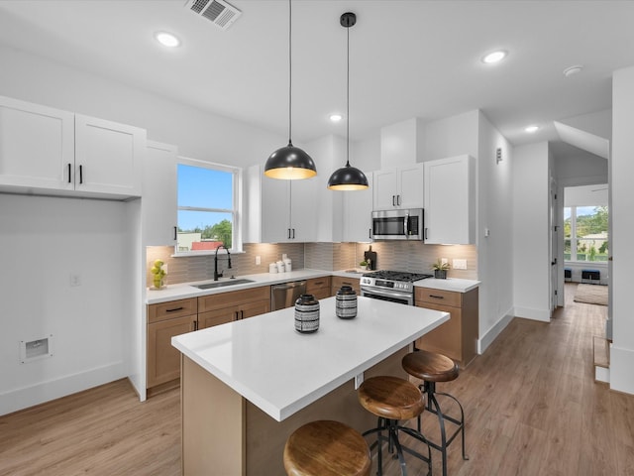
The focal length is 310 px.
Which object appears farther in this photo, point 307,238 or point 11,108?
point 307,238

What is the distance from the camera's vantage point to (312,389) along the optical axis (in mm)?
1146

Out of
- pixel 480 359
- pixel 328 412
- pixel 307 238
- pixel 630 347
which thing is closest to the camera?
pixel 328 412

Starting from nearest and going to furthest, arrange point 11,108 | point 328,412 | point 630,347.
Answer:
point 328,412 → point 11,108 → point 630,347

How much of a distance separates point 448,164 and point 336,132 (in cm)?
173

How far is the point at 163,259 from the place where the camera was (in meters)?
3.41

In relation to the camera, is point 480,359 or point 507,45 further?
point 480,359

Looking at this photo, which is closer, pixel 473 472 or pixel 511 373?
pixel 473 472

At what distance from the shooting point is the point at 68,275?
9.26 feet

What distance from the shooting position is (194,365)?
1.64 metres

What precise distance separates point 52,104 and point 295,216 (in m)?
2.81

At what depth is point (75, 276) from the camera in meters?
2.86

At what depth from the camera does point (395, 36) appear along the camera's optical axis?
7.61ft

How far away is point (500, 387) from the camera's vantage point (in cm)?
298

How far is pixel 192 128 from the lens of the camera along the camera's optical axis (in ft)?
11.9

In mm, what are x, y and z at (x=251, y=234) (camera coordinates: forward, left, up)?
(4113, 888, 47)

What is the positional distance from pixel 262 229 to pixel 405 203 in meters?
1.91

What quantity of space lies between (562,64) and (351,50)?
6.25ft

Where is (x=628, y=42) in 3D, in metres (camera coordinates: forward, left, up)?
(2.41, -2.46, 1.54)

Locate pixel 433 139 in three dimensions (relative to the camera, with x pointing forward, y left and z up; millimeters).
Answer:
(4148, -1582, 1340)

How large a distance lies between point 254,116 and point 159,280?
2.28m

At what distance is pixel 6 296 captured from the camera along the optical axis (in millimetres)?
2518

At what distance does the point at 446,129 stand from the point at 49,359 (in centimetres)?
496
